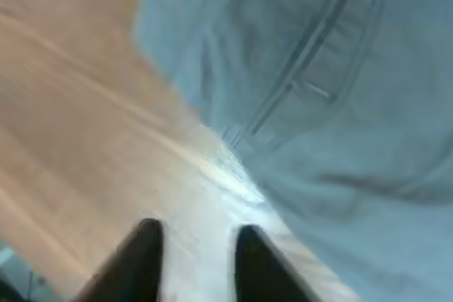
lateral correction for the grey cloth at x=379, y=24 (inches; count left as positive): -4.0
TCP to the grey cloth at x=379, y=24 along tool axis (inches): 6.5
